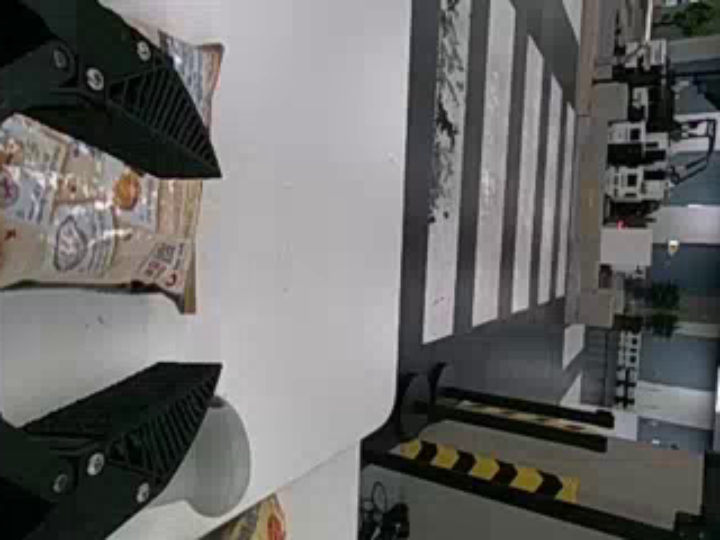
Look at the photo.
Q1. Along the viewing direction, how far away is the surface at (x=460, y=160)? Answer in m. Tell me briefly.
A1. Estimated at 2.8 m.

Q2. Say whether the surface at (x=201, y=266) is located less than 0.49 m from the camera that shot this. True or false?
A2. true

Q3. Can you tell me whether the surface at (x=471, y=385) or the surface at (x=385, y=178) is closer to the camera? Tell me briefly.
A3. The surface at (x=385, y=178), it seems.

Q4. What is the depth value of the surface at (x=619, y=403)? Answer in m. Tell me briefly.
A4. 13.5 m.

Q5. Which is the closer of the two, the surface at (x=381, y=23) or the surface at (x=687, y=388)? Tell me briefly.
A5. The surface at (x=381, y=23), I think.

